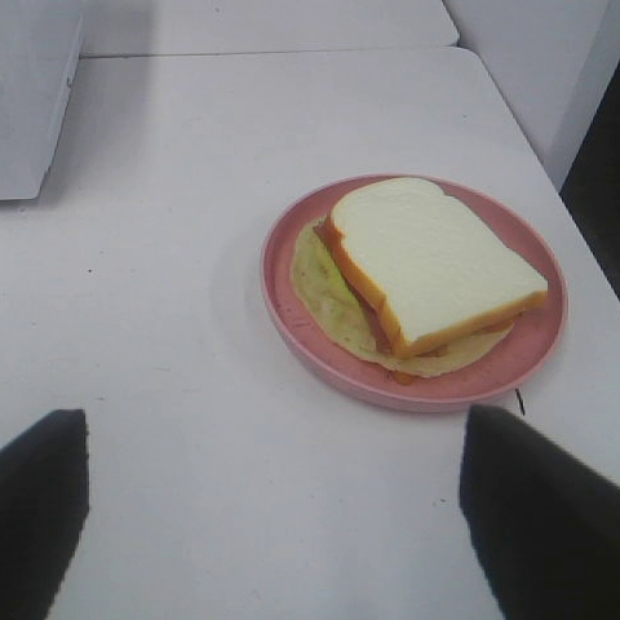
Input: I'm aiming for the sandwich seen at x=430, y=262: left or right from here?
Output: right
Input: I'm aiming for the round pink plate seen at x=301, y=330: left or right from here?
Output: right
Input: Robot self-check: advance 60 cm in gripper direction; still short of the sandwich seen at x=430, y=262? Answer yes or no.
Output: no
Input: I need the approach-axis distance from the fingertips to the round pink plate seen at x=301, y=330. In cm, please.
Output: 30.3 cm
